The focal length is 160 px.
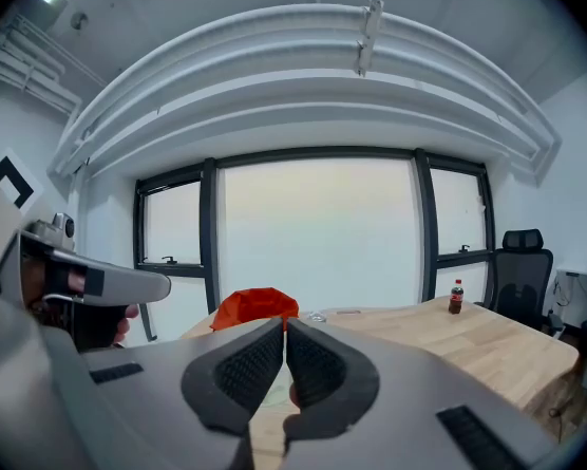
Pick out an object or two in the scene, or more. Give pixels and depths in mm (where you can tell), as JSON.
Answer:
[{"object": "bottle", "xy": [456, 295]}, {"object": "container", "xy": [253, 306], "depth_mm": 392}]

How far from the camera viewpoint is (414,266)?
1.06 meters

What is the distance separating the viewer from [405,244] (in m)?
1.08

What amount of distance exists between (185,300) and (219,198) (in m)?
0.93

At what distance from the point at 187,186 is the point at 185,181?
49 millimetres

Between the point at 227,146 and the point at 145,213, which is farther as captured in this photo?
the point at 145,213

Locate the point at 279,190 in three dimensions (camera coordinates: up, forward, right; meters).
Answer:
(0.330, 1.159, -0.104)

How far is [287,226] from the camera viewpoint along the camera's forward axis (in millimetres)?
1143

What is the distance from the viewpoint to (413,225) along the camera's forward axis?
107.7cm

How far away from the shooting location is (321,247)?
111.7 cm

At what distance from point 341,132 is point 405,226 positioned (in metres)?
0.82

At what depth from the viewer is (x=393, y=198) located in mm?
1096

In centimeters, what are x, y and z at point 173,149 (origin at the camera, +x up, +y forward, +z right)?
(61.8, 88.7, -84.1)

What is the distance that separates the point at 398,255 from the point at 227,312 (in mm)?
1201

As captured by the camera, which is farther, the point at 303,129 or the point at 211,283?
the point at 211,283

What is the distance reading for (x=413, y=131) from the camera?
0.81m

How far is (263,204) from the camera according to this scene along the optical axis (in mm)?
1165
